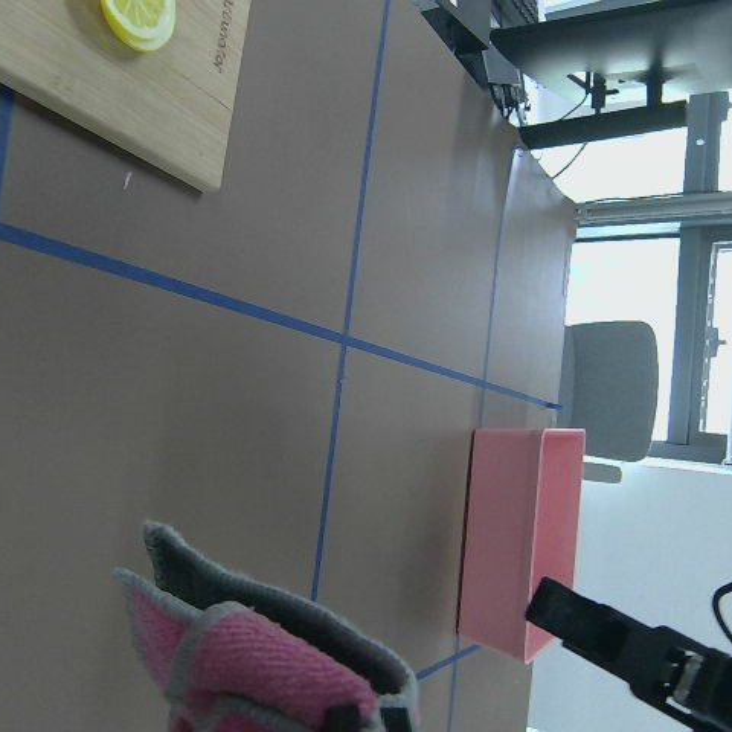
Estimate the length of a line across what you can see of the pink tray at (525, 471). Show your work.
Physical span ≈ 30.6 cm
Edge pixels: (510, 655), (529, 430)
Span in pixels = sqrt((529 - 510)^2 + (655 - 430)^2) = 226 px
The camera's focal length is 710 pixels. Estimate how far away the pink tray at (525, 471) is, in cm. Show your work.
Depth = focal length * physical span / span in pixels = 710 * 30.6 / 226 = 96.1 cm
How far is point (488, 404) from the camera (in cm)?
107.3
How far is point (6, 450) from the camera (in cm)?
42.0
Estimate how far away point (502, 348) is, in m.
1.111
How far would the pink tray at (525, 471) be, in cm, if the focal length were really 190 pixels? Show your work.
Depth = focal length * physical span / span in pixels = 190 * 30.6 / 226 = 25.7 cm
